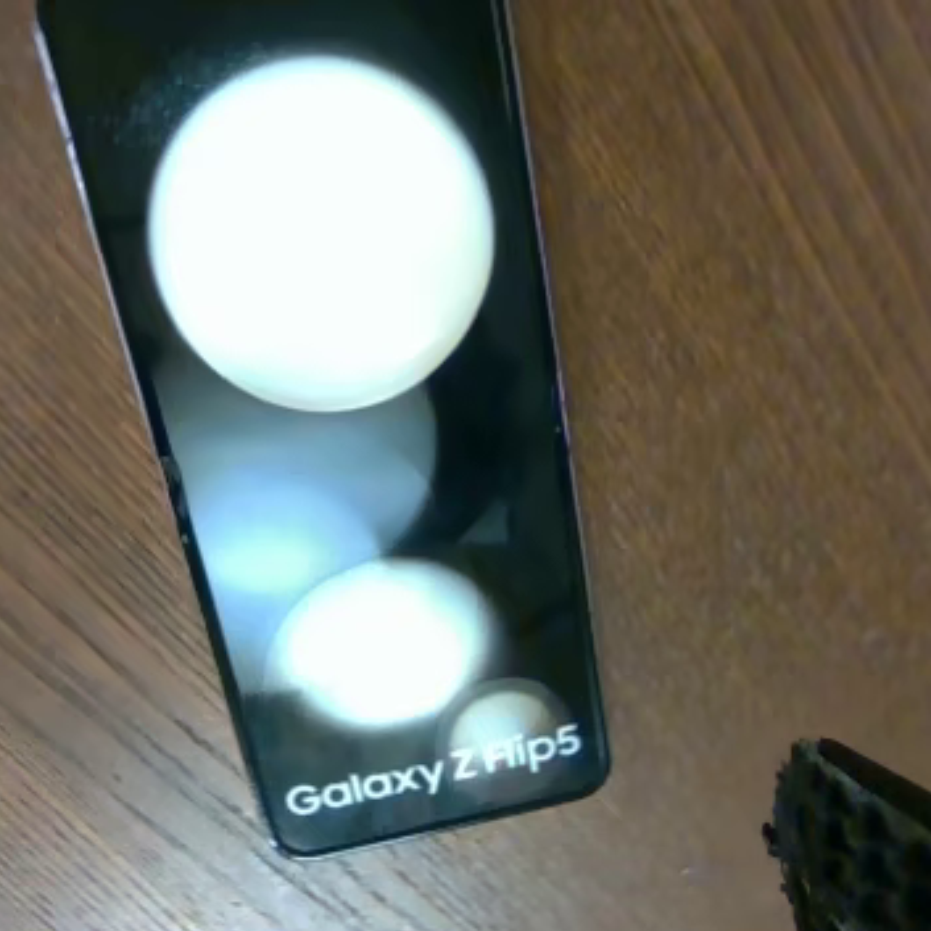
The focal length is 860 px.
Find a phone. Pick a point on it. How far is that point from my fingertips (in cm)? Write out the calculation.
Where the fingertips would meet: pixel (385, 779), depth ≈ 9.5 cm
Phone: pixel (296, 141), depth ≈ 13.7 cm
Ahead = object depth - fingertip depth = 13.7 - 9.5 = 4.2 cm
Right of the fingertips ≈ -1.5 cm
Down from the fingertips ≈ -8.7 cm
Distance = √(ahead² + right² + down²) = √(4.2² + (-1.5)² + (-8.7)²) = 9.8 cm
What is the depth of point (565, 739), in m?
0.171
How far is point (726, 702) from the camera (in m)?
0.181
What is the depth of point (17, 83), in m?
0.139
